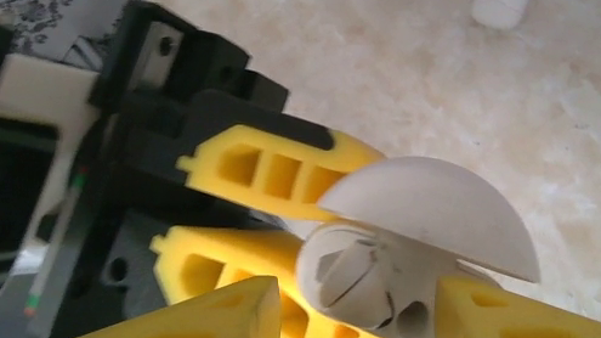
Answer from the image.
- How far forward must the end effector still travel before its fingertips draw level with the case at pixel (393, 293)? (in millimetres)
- About 6 millimetres
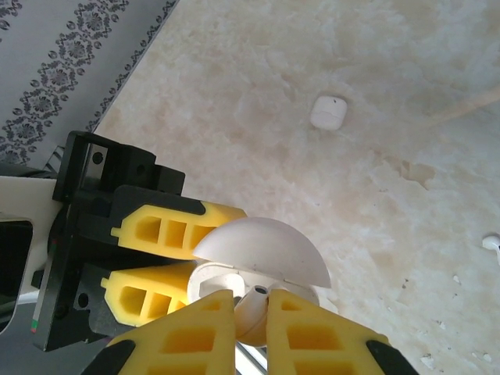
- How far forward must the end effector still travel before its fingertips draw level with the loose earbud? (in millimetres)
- About 208 millimetres
